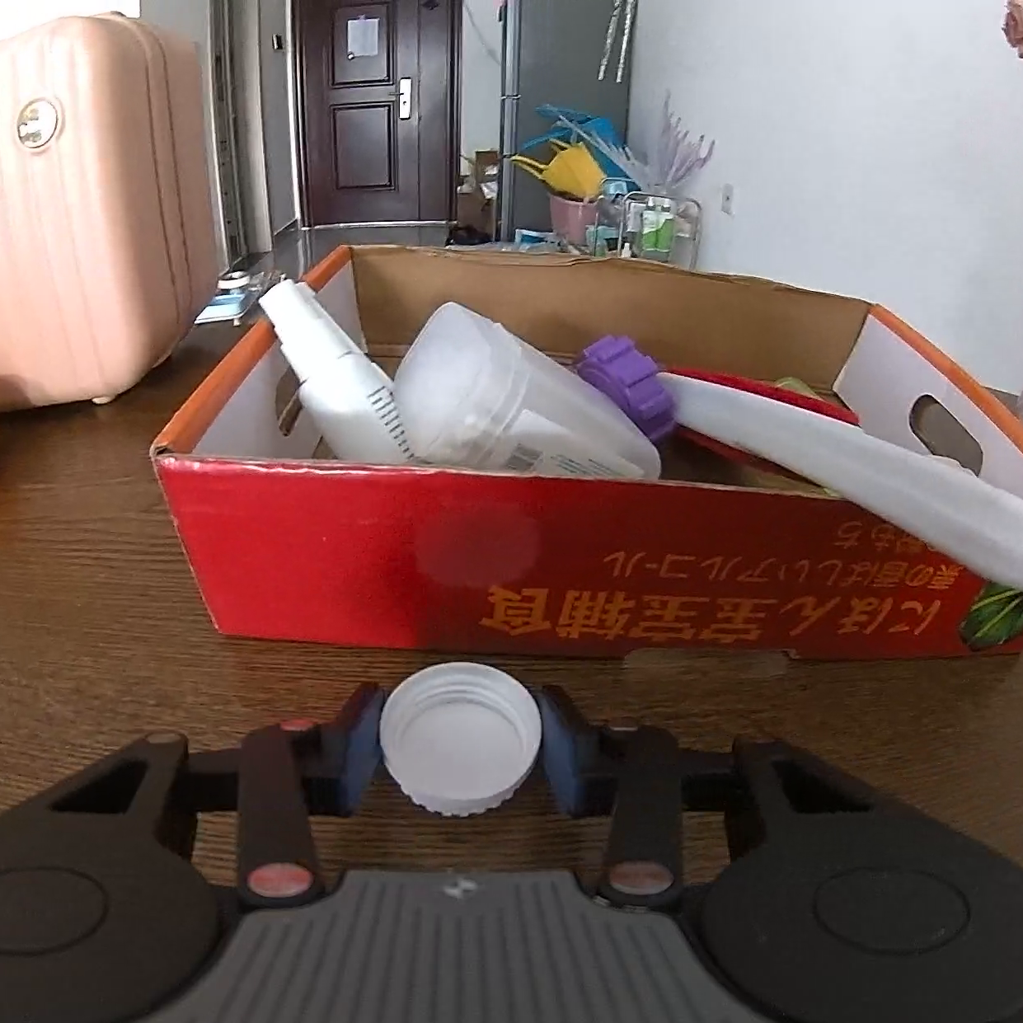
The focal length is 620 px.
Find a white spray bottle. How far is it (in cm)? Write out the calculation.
Position in the image: (335, 388)
Opposite edges: (299, 401), (367, 357)
Span in pixels = √((367 - 299)² + (401 - 357)²) = 81 px
Actual span ≈ 2.9 cm
Depth = focal length × actual span / span in pixels = 620 × 2.9 / 81 = 22.2 cm
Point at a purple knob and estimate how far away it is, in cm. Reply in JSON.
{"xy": [627, 384], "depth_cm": 23.8}
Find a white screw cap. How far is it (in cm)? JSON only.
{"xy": [462, 746], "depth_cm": 14.2}
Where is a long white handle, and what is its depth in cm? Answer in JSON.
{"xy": [862, 487], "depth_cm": 12.5}
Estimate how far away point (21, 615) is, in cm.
19.4
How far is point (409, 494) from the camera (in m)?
0.143
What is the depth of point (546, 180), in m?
2.237
